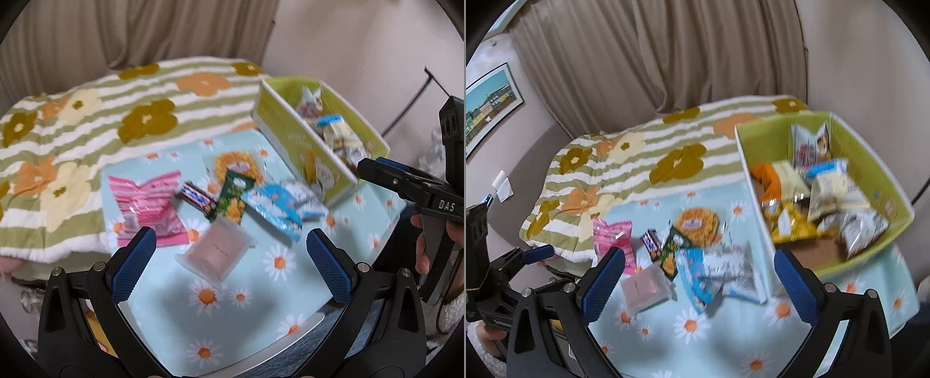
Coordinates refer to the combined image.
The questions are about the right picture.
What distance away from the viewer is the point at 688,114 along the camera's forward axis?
1118 mm

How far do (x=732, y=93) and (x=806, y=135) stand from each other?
1.17m

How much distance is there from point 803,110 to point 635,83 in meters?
1.23

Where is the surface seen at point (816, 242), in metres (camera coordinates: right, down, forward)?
(0.214, 0.078, 0.263)

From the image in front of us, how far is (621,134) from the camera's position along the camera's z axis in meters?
1.29

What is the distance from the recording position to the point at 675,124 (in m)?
1.10

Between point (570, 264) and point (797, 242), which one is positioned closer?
point (797, 242)

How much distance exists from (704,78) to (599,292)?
4.821 ft

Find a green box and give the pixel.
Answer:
[872,180]

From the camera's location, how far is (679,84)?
45.29 inches

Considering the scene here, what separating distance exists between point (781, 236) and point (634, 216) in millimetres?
347

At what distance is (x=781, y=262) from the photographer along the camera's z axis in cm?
9.7

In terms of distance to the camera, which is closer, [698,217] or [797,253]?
[797,253]

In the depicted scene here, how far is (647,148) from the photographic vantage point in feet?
3.31

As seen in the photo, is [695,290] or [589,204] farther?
[589,204]

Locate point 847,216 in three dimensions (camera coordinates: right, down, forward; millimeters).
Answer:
(228, 28, 201)

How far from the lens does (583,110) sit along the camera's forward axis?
4.039ft

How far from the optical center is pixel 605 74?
3.334ft
